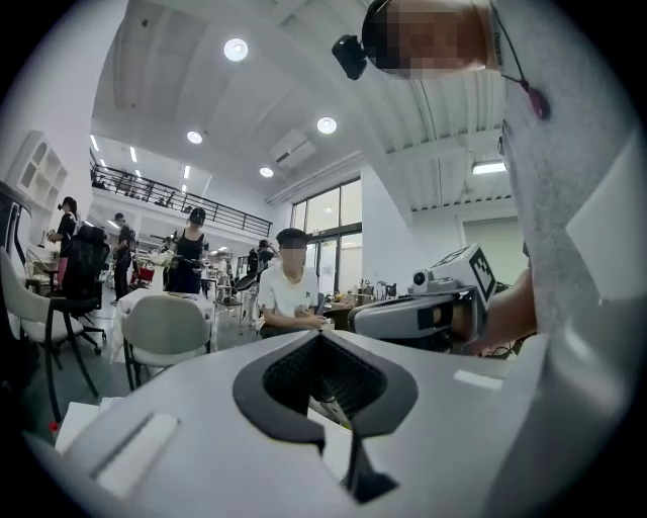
(1) Depth estimate for the point at column 280, row 268, please. [metres]
Solution: 0.98
(2) How far away does the point at column 441, row 223 sit from the point where this was shot? [metres]
Solution: 2.76
(3) What is the depth value of the point at column 390, row 187? [metres]
Solution: 2.06
(4) Tell me the distance from the viewpoint to the point at column 369, row 149. [metres]
Solution: 1.44
(5) What is the depth value of the point at column 428, row 181? [metres]
Solution: 2.06
(6) Depth check: which is nearer the camera, the point at column 347, row 298 or the point at column 280, row 279?
Solution: point at column 280, row 279
